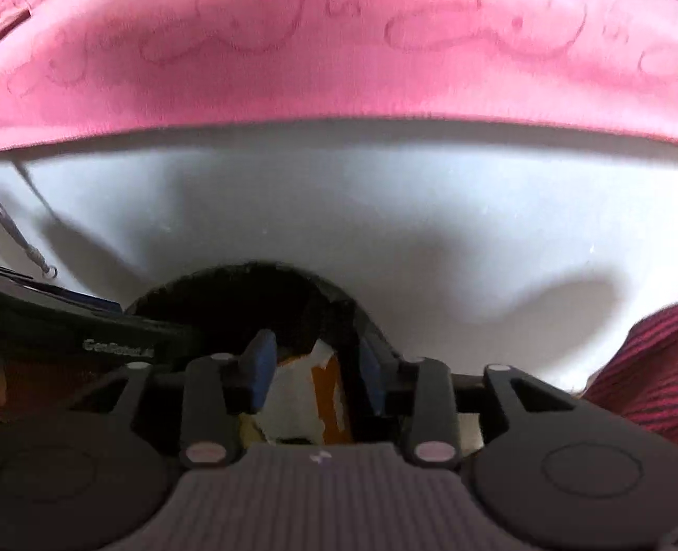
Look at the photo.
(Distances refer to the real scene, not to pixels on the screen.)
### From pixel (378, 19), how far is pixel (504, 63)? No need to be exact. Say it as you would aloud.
Six centimetres

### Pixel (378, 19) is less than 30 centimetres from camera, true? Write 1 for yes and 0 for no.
1

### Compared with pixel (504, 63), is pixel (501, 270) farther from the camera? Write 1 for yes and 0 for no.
1

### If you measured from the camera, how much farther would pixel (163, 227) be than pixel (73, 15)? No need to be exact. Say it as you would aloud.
Sixteen centimetres

